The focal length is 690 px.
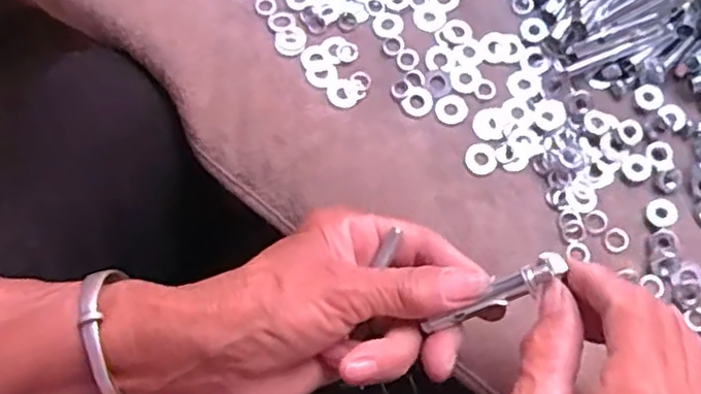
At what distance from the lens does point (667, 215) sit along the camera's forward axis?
0.349 metres

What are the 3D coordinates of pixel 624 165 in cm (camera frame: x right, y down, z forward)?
(14.3, -1.6, 36.2)

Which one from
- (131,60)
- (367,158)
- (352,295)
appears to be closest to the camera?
(352,295)

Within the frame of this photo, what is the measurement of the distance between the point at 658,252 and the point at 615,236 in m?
0.021

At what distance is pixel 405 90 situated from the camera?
37.6 centimetres

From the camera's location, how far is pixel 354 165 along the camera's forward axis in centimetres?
35.6

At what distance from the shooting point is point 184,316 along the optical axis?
264 mm

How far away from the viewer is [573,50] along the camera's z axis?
37.3 centimetres

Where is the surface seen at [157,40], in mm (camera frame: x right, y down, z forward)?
(-107, -86, 382)

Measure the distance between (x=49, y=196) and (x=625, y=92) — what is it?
1.049 ft

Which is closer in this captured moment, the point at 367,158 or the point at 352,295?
the point at 352,295

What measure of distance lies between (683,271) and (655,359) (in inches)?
5.02

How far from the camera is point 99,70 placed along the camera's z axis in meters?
0.402

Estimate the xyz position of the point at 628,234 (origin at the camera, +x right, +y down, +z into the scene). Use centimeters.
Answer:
(14.1, 1.9, 35.0)

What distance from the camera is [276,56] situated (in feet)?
1.250

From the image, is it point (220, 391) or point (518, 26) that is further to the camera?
point (518, 26)

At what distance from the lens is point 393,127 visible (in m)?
0.366

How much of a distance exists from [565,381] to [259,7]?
25.9 centimetres

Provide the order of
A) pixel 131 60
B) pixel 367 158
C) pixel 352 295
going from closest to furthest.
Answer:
pixel 352 295, pixel 367 158, pixel 131 60

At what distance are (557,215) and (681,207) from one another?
6.3cm

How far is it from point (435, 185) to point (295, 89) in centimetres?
9.2

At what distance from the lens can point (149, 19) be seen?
0.384m
